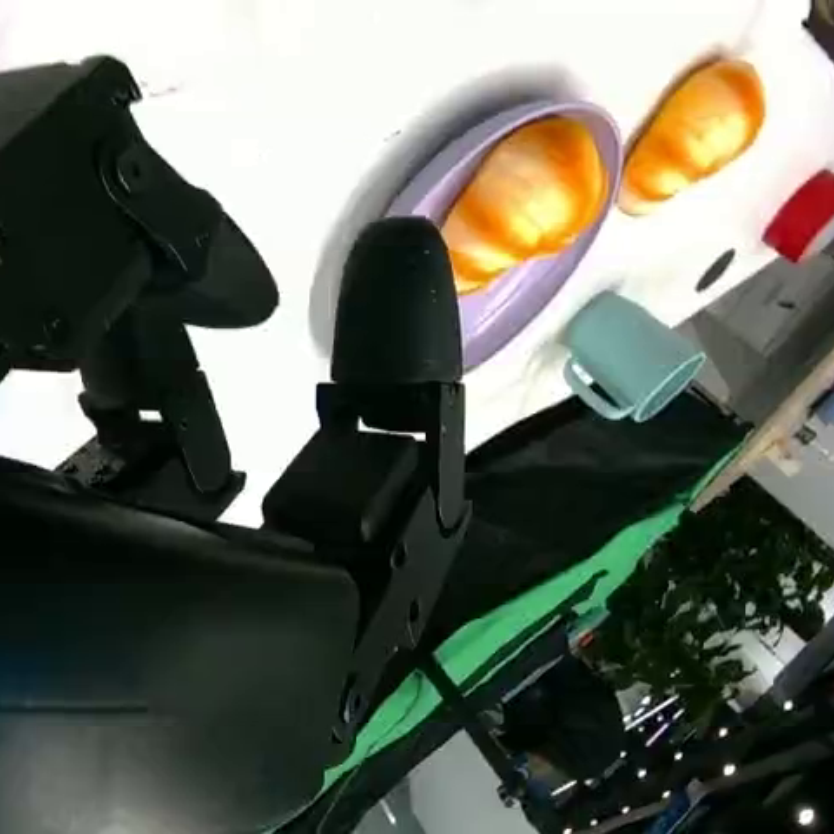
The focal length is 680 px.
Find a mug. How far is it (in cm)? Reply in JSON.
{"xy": [631, 355], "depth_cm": 55.5}
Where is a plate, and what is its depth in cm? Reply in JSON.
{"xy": [496, 317], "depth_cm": 45.9}
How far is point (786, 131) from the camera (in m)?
0.577
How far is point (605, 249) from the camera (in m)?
0.522
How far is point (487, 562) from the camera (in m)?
1.003
